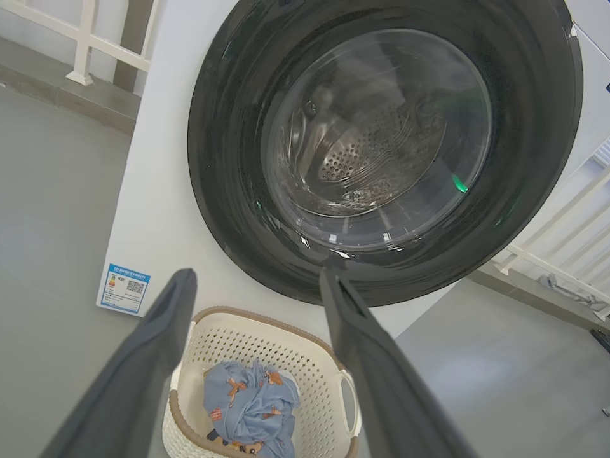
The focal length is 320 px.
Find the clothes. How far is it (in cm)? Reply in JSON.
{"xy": [248, 408], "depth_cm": 45.2}
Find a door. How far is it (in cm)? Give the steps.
Pixel: (229, 191)
Endpoints: (187, 153), (569, 153)
Span in pixels = 569 - 187 = 382 px
Actual span ≈ 47.2 cm
Depth = focal length · actual span / span in pixels = 320 · 47.2 / 382 = 39.5 cm
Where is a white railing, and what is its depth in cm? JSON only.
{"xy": [579, 202], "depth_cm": 145.0}
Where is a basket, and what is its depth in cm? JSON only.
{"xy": [267, 344], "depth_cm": 58.2}
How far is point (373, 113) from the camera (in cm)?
42.6
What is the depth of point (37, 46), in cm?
112.7
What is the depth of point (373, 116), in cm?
42.8
